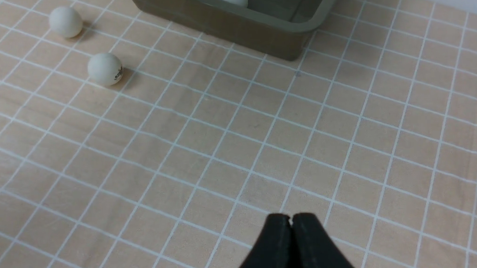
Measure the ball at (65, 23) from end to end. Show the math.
Actual size: about 3.9 cm
Endpoints: (65, 6), (65, 37)
Apparent size = 37 - 6 = 31 px
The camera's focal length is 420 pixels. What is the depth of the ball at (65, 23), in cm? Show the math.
Distance = focal length * actual size / apparent size = 420 * 3.9 / 31 = 52.8 cm
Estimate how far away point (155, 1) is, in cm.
55.1
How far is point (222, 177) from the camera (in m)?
0.471
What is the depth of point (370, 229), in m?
0.445
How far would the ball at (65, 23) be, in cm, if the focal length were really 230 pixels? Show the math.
Distance = focal length * actual size / apparent size = 230 * 3.9 / 31 = 28.9 cm
